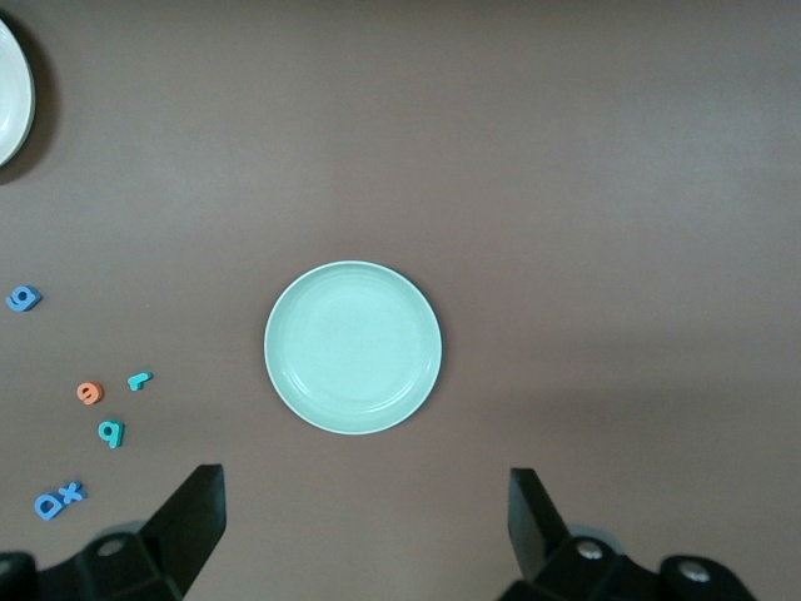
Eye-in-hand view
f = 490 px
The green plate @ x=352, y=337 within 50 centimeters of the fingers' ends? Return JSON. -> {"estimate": true}
